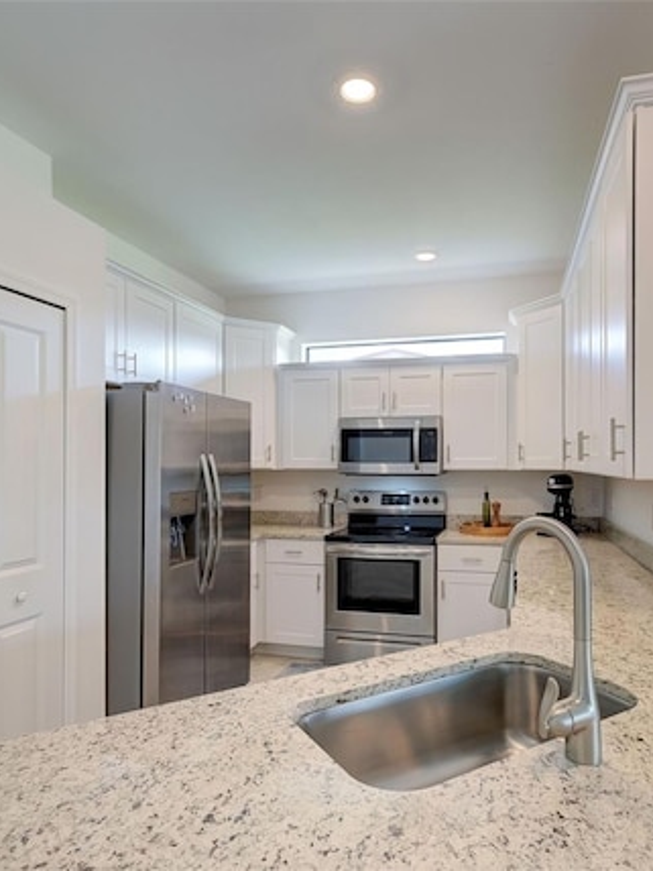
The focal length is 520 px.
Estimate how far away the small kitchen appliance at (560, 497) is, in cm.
356.5
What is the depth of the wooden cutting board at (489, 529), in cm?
370.2
